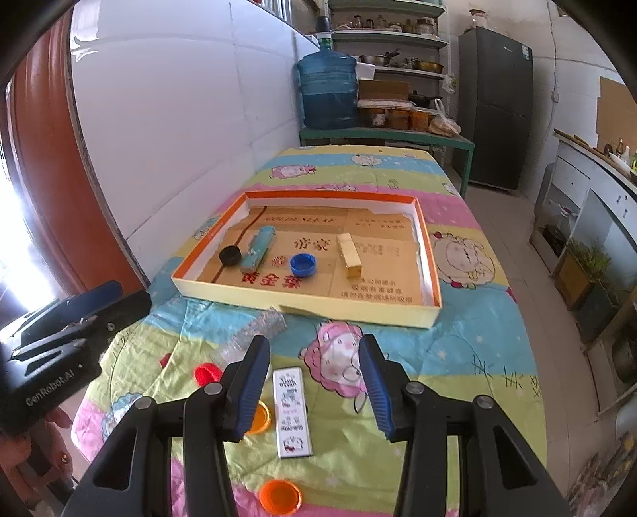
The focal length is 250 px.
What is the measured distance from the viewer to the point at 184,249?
1.173 feet

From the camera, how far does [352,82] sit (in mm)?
821

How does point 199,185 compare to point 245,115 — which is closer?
point 199,185

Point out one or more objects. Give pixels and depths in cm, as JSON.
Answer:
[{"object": "shallow orange-rimmed tray", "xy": [299, 304], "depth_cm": 23.5}, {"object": "white printed pack", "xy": [292, 412], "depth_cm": 16.9}]

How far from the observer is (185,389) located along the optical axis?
19.3 centimetres

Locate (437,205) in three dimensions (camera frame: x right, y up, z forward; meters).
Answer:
(0.228, 0.136, 0.402)

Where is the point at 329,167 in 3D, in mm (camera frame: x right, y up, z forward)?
(34, 277, 568)

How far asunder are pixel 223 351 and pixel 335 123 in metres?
1.071

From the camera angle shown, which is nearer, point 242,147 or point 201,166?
point 201,166

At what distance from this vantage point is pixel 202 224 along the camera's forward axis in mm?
428

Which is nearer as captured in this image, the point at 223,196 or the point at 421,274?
the point at 421,274

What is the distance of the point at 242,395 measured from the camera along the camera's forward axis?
76 mm

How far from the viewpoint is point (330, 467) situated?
14.2 centimetres

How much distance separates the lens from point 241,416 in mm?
69

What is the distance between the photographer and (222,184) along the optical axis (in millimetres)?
476

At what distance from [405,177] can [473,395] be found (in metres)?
0.477

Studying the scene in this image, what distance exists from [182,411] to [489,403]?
4.21 inches

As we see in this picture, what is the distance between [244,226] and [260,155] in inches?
15.23
